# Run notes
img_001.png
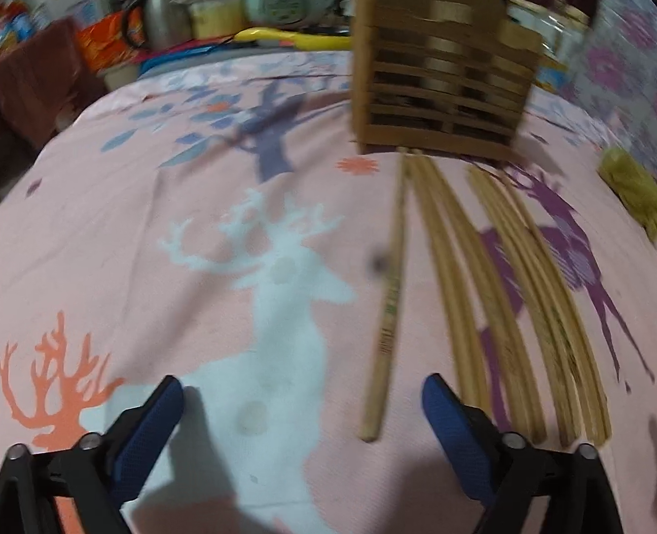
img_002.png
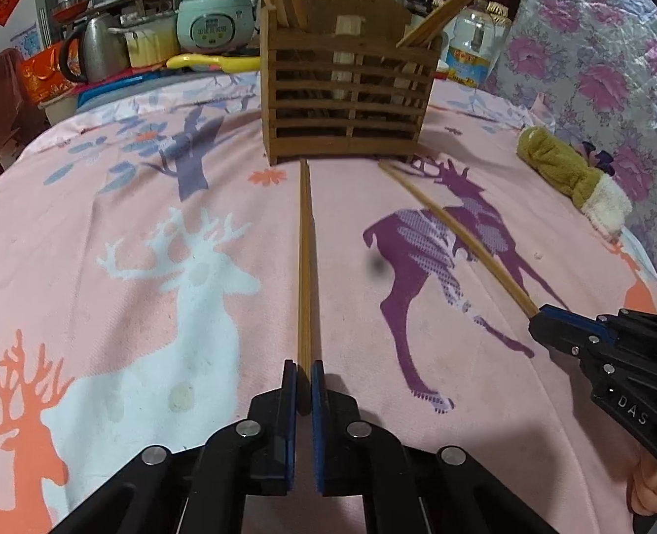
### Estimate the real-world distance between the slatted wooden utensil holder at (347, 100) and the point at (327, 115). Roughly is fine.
About 2 centimetres.

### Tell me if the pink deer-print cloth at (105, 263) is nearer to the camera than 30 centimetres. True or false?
true

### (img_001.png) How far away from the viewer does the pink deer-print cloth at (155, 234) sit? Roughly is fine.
Around 16 centimetres.

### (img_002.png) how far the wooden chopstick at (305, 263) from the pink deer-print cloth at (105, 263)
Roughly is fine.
~13 centimetres

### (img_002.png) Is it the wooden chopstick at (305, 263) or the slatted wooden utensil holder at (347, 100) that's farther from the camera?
The slatted wooden utensil holder is more distant.

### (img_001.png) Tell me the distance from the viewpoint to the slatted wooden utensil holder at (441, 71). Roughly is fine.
Around 17 centimetres.

